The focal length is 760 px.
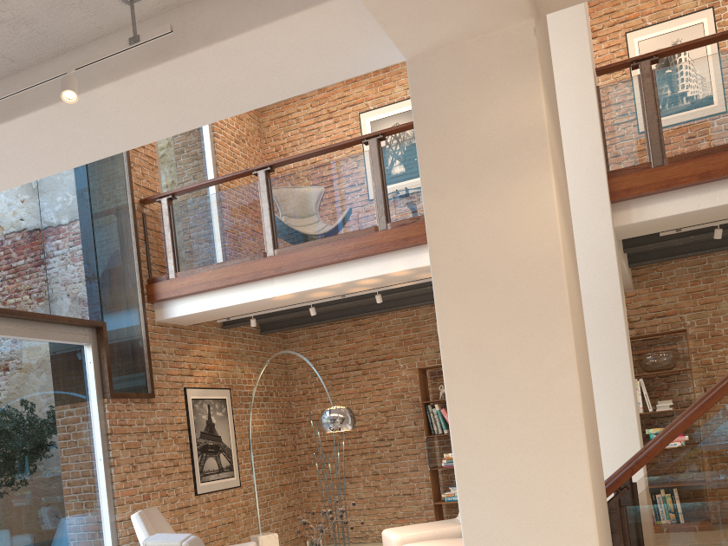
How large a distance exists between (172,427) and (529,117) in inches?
238

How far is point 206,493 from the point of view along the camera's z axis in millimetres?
7956

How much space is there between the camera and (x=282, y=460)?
9739 mm

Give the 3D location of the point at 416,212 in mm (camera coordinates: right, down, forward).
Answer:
(461, -516, 6923)

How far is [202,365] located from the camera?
27.8 feet

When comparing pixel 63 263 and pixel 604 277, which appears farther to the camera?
pixel 63 263

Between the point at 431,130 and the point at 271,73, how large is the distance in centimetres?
71

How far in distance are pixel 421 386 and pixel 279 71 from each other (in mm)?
6655

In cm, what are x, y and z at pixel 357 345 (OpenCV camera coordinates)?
(-9, 96, 1008)

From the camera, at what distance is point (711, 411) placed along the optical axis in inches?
330

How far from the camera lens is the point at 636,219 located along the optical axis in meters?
6.24

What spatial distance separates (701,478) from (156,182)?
22.7ft

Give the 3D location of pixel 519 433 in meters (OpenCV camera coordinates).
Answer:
(0.52, 0.53, 2.50)

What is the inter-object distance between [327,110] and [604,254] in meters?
5.59

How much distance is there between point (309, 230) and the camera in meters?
7.30

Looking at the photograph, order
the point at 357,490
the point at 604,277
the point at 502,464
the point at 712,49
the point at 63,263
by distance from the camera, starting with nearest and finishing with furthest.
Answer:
the point at 502,464, the point at 604,277, the point at 63,263, the point at 712,49, the point at 357,490

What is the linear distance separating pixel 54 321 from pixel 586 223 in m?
4.51

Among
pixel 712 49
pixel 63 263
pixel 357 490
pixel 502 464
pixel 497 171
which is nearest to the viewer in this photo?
pixel 502 464

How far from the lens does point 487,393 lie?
101 inches

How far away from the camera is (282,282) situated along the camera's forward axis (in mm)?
7359

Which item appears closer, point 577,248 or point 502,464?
point 502,464

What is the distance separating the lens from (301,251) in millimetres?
7211
